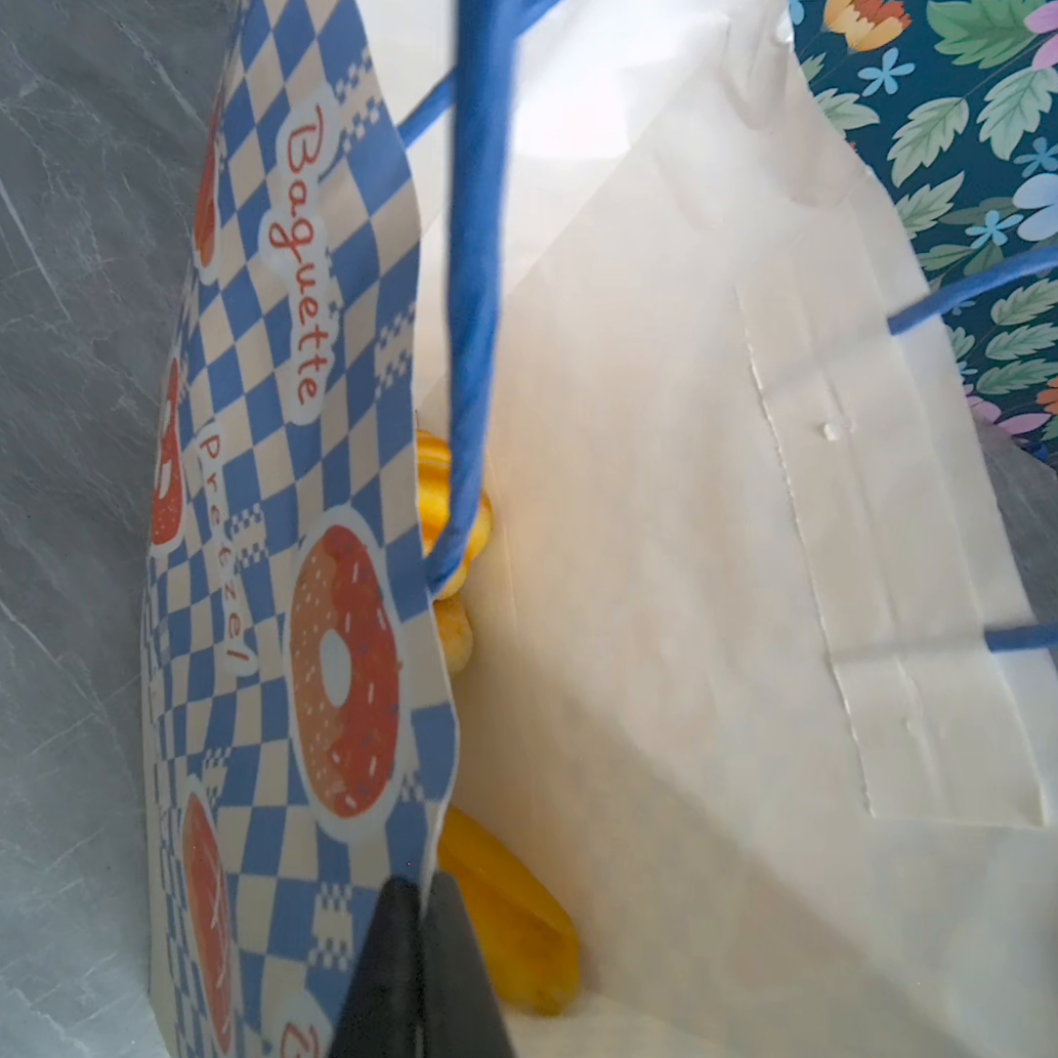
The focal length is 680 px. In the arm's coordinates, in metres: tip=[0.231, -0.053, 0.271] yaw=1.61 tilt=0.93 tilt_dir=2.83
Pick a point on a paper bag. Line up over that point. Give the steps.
Paper bag: pixel (795, 794)
Spot straight below the gripper: (183, 849)
Error right in the picture ≈ 0.139 m
Error up in the picture ≈ 0.016 m
Picture right, in the arm's axes = (cos(yaw), sin(yaw)) = (cos(1.61), sin(1.61)) = (-0.039, 0.999)
Picture up, in the arm's axes = (-sin(yaw), cos(yaw)) = (-0.999, -0.039)
Move = error right · picture right + error up · picture up = 0.139 · (-0.039, 0.999) + 0.016 · (-0.999, -0.039) = (-0.021, 0.138) m
Goal = tip + move = (0.231, -0.053) + (-0.021, 0.138) = (0.210, 0.085) m
Length of the move = √((-0.021)² + 0.138²) = 0.140 m
Lined up to begin with (within 0.02 m)? 0.140 ≥ 0.02, so no
